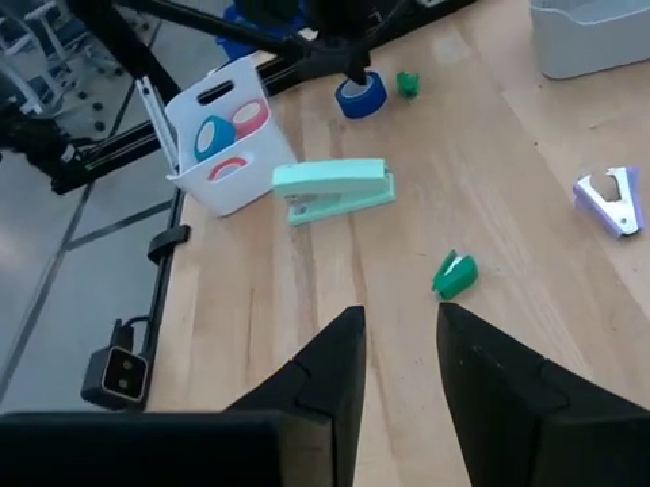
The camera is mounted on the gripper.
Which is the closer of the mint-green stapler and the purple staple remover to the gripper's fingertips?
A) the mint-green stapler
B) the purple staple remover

B

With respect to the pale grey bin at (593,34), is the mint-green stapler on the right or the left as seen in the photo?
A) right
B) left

B

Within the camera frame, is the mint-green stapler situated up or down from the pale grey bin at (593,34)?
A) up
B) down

B

